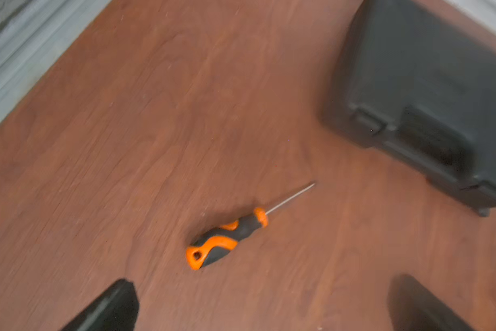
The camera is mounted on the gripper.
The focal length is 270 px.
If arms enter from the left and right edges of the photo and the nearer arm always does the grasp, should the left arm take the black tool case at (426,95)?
no

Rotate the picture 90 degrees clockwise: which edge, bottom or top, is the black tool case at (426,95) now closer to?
bottom

